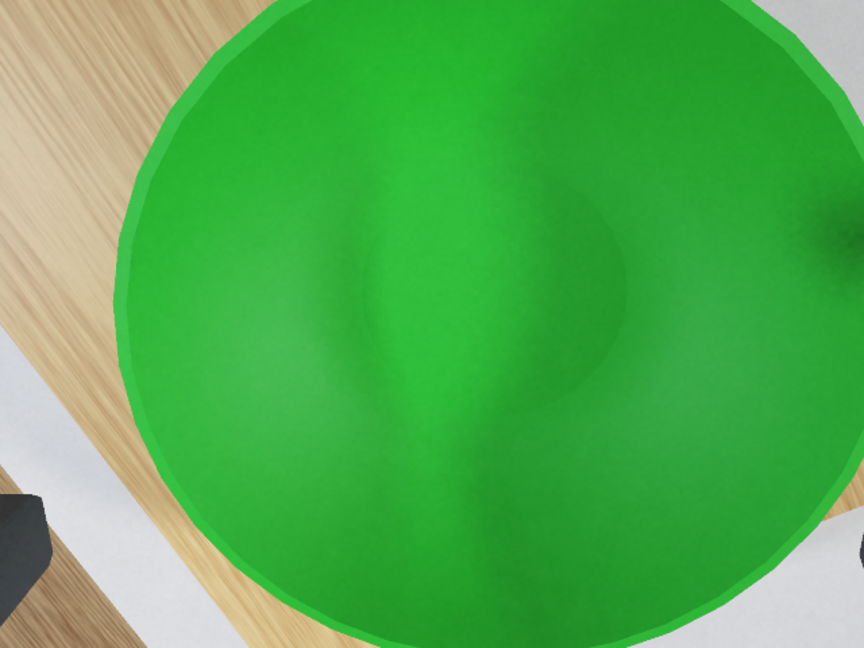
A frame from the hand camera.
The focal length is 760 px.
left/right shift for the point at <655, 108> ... Right by 2 inches.
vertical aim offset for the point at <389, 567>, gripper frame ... Down by 3 inches.
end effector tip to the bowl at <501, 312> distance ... 5 inches.
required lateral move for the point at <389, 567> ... Left.
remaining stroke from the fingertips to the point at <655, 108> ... 4 inches.
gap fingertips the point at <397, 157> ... 5 inches.
